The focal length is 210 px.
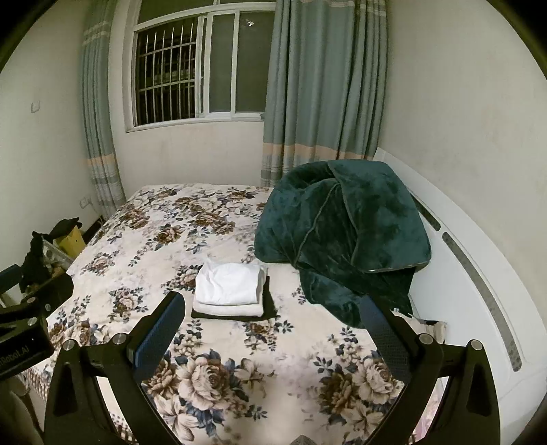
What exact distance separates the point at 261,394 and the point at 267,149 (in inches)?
60.57

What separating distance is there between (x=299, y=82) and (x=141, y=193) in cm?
149.4

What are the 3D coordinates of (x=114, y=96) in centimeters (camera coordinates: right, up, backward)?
(-151.1, 130.0, -132.0)

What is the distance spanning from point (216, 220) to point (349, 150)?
3.692 feet

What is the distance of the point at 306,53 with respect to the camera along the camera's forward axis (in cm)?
114.5

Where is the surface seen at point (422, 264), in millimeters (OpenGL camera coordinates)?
(675, -153, -740)

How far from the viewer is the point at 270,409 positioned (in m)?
0.479

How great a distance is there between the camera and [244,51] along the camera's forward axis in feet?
4.169

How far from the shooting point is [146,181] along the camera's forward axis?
1855mm

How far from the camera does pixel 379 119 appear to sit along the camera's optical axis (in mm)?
1313

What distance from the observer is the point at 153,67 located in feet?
4.510

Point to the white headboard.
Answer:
(478, 274)

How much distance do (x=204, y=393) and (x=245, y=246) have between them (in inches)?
28.24

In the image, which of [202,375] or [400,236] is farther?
[400,236]

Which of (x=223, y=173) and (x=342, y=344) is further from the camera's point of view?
(x=223, y=173)

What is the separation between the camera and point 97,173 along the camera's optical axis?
1549 millimetres

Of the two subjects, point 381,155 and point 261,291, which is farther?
point 381,155

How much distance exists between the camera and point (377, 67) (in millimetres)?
1081
